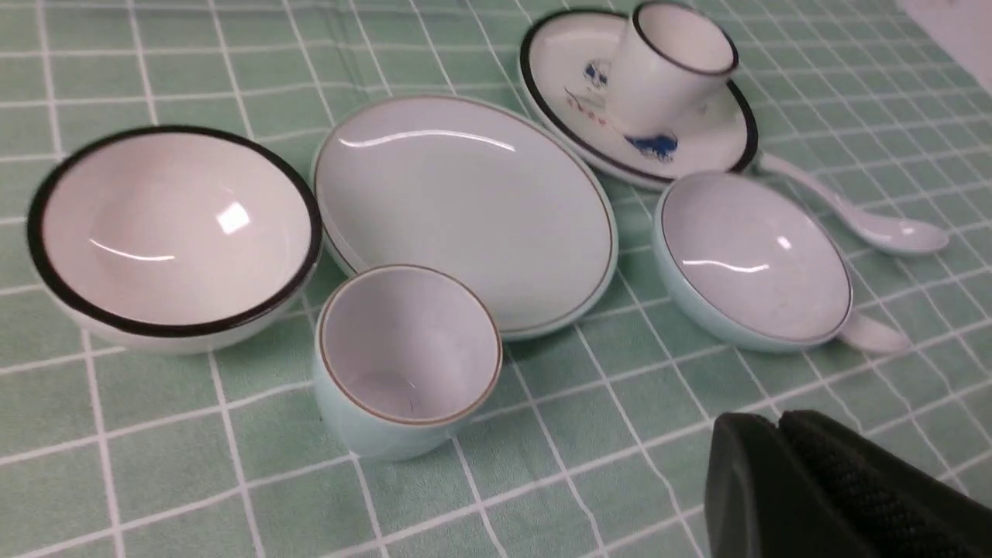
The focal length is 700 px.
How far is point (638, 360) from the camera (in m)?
0.395
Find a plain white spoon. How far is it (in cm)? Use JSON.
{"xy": [900, 237], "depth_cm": 51.7}
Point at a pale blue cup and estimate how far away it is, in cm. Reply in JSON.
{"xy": [408, 347], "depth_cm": 32.2}
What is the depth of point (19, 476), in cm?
26.6
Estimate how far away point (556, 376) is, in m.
0.371
